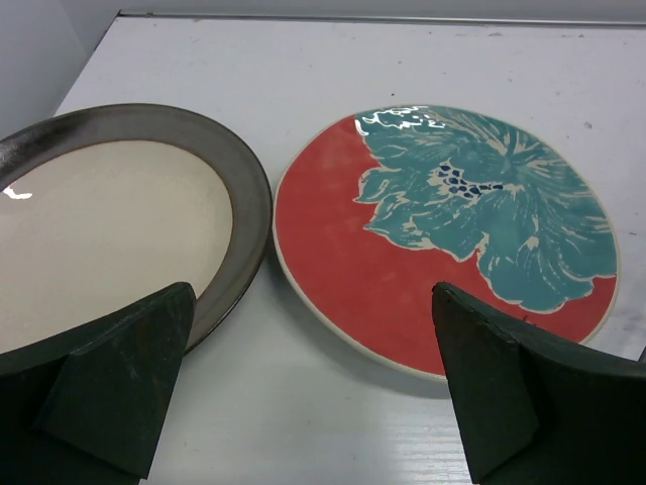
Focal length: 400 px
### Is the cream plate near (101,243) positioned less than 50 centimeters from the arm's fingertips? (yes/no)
Yes

